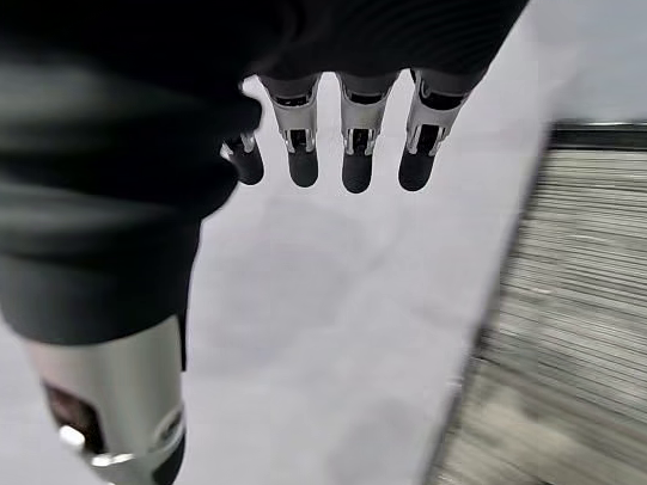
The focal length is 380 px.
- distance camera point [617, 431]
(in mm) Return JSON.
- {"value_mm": 503}
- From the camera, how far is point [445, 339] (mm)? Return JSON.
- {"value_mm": 513}
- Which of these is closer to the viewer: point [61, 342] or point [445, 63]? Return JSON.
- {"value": "point [61, 342]"}
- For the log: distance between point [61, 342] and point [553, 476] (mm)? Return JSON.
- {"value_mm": 688}
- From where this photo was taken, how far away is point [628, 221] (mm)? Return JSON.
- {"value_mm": 569}
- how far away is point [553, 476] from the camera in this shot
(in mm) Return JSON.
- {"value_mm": 531}
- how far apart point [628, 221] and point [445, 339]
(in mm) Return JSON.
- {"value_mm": 340}
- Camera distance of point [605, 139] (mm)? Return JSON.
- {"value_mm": 605}
